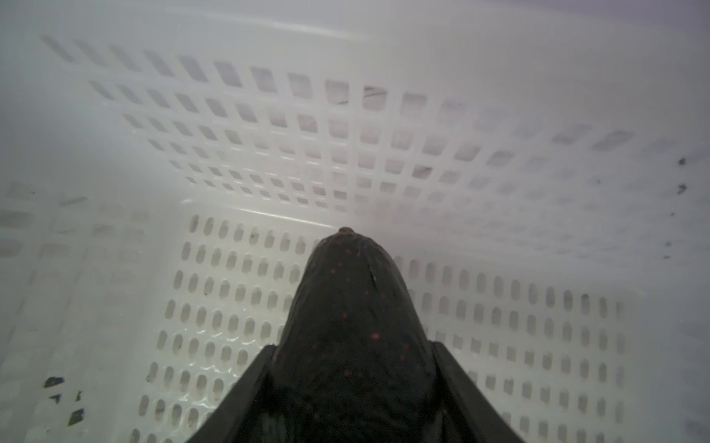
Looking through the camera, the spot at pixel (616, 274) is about 5.3 inches away.
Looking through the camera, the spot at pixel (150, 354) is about 5.5 inches away.
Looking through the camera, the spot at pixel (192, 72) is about 2.9 inches away.
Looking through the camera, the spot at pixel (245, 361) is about 5.5 inches away.
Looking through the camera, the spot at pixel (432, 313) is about 5.5 inches away.
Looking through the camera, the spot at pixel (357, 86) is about 2.6 inches away.
